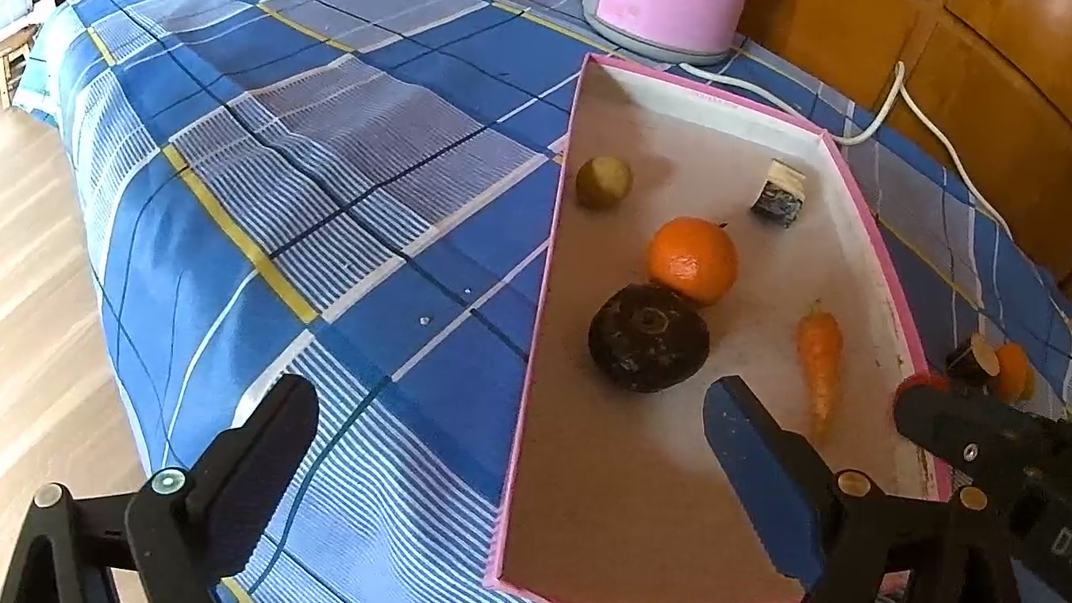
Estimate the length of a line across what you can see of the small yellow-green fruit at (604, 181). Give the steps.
Real size ~ 2.5 cm
Opposite edges: (604, 155), (604, 209)
Apparent size = 209 - 155 = 54 px
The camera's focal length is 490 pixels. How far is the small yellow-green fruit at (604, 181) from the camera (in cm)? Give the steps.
Depth = focal length * real size / apparent size = 490 * 2.5 / 54 = 22.7 cm
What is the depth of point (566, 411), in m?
0.16
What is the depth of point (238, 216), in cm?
20.3
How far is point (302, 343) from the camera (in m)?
0.17
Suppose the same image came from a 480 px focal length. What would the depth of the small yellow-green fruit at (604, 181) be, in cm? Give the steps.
Depth = focal length * real size / apparent size = 480 * 2.5 / 54 = 22.2 cm
